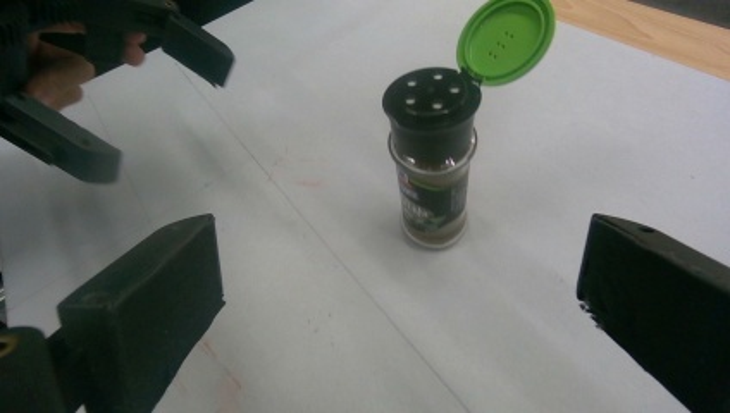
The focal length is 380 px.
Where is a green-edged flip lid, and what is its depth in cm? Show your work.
Pixel: (505, 38)
Edge pixels: (458, 43), (550, 43)
Apparent span = 550 - 458 = 92 px
True span ~ 3.8 cm
Depth = focal length * true span / apparent span = 380 * 3.8 / 92 = 15.7 cm
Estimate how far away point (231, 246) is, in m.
0.257
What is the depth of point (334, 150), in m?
0.295
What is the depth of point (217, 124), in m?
0.335
